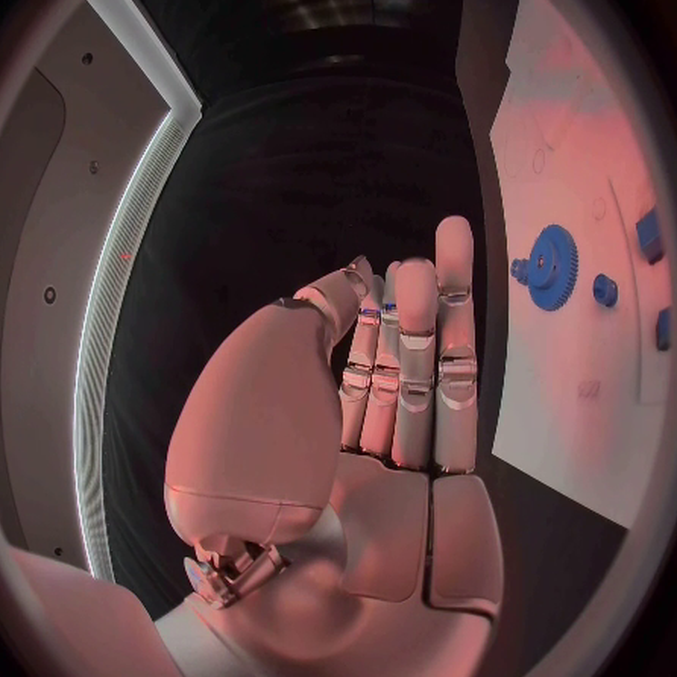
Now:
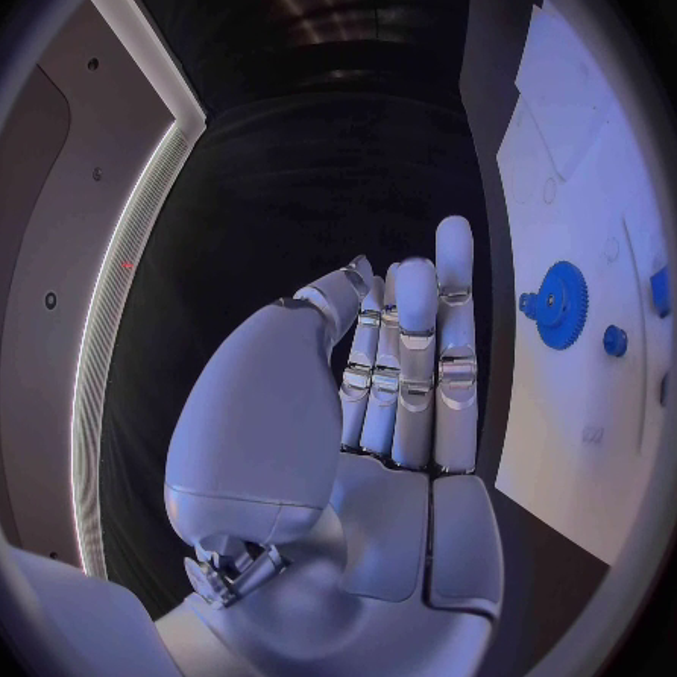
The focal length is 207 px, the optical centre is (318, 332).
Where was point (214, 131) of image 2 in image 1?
[210, 119]
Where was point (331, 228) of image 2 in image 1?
[329, 212]
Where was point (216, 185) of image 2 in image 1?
[213, 174]
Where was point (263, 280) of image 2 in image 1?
[262, 264]
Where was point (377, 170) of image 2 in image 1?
[374, 154]
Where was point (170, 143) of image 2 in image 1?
[166, 133]
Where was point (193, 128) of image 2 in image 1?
[189, 117]
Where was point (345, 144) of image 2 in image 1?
[342, 130]
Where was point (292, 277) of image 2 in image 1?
[290, 260]
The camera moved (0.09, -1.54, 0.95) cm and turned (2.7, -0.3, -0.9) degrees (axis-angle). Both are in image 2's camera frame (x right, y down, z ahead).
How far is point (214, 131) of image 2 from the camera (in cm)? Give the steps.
In image 1: (210, 119)
Lens distortion: too large to triangulate
Estimated depth: about 110.6 cm
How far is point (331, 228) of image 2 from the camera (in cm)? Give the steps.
In image 1: (329, 212)
Lens distortion: too large to triangulate
Estimated depth: about 66.4 cm
